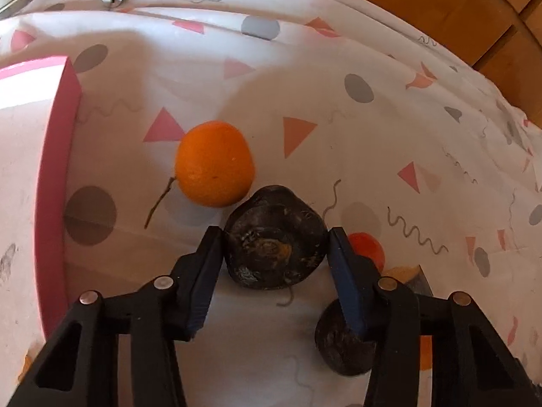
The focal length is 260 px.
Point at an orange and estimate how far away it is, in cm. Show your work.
Pixel: (214, 163)
Edges: (214, 120), (214, 207)
Size in pixels = 207 - 120 = 87 px
Physical size ≈ 3.9 cm
Depth = focal length * physical size / size in pixels = 260 * 3.9 / 87 = 11.7 cm
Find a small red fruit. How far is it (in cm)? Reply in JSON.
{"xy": [368, 246], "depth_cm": 12.4}
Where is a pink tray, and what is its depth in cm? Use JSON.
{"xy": [60, 166], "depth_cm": 10.0}
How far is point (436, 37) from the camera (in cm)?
30.9
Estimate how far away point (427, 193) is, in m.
0.191
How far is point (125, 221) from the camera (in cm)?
11.2
